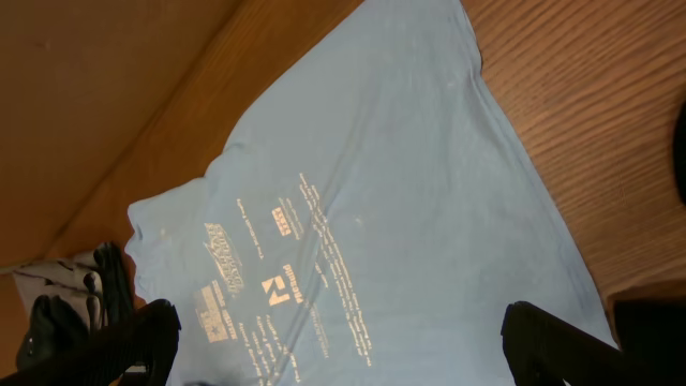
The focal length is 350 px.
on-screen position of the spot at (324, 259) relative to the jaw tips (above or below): above
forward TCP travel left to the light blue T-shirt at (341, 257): 301 millimeters
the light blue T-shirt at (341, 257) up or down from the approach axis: down
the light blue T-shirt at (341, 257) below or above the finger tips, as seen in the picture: above
